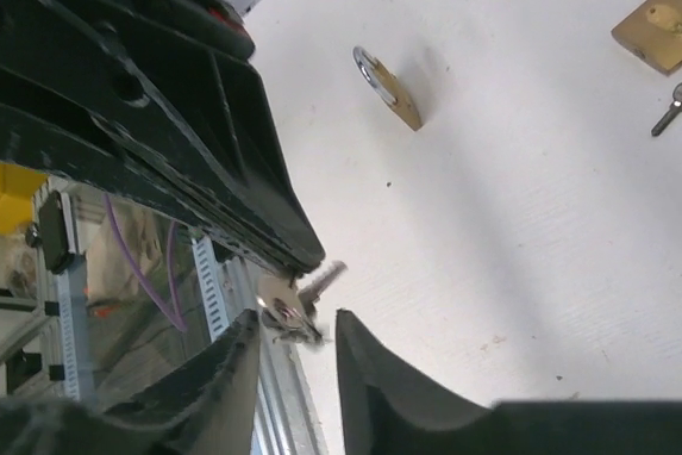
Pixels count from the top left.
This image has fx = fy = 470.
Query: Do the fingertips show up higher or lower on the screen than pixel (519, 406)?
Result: Higher.
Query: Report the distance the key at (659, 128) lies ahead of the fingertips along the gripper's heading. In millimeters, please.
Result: About 215 mm.
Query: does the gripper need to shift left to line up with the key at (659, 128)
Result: No.
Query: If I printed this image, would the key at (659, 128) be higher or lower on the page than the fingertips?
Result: Higher.
